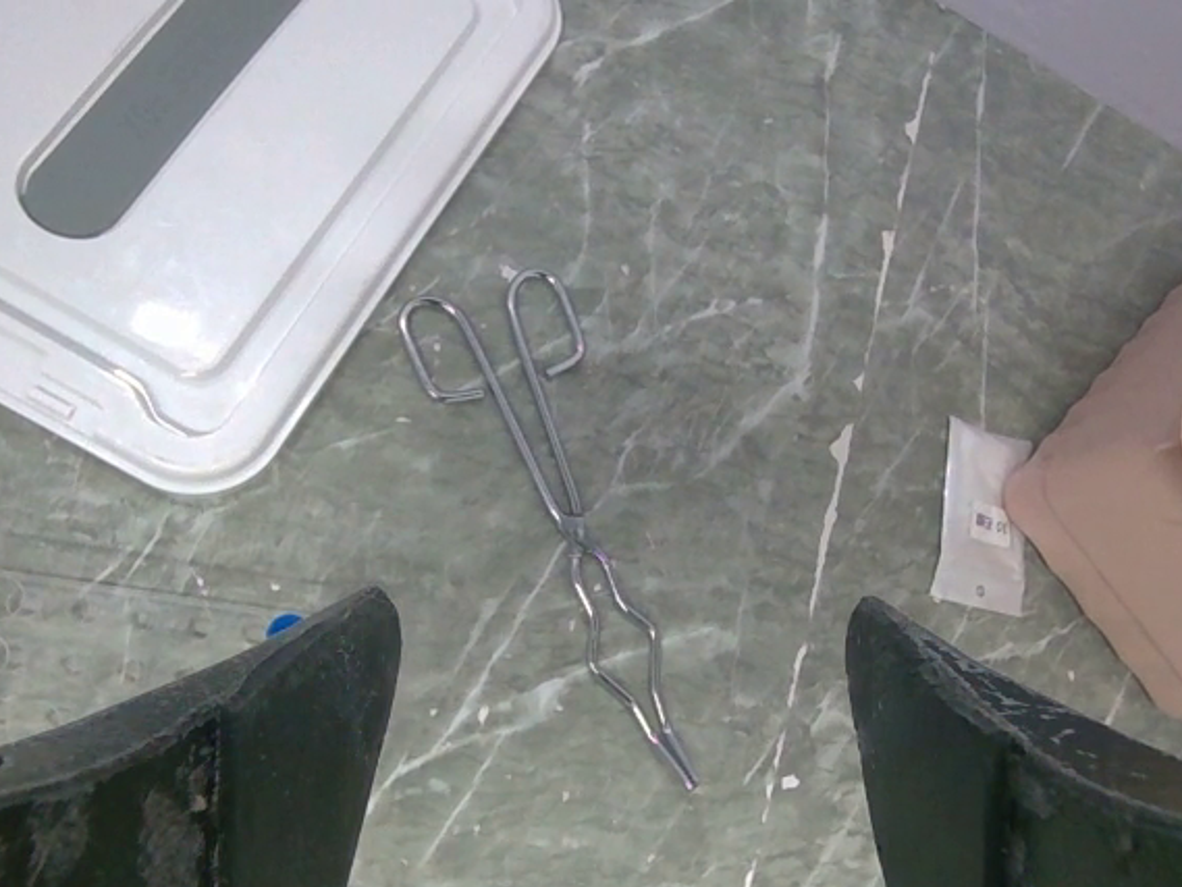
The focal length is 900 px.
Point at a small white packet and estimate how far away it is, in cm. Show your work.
Location: (979, 576)
Endpoints: (976, 607), (995, 438)
Span in pixels = √((995 − 976)² + (607 − 438)²) = 170 px
Actual span ≈ 9.1 cm
Depth = focal length × actual span / span in pixels = 900 × 9.1 / 170 = 48.2 cm
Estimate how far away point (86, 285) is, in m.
0.33
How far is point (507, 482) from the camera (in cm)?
38.6
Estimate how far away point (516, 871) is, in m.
0.36
